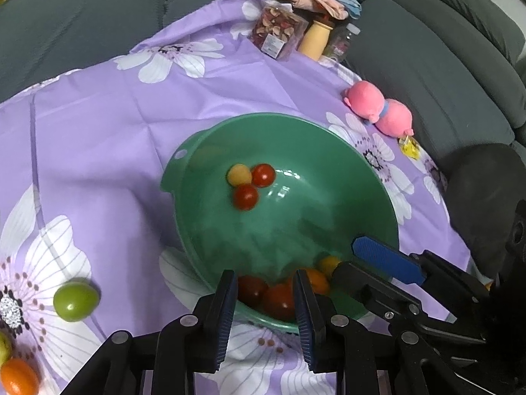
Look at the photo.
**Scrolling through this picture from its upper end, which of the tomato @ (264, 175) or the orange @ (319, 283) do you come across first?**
the tomato

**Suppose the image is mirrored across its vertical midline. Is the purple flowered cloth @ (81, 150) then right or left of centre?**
right

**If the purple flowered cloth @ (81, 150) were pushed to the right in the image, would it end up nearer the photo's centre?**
yes

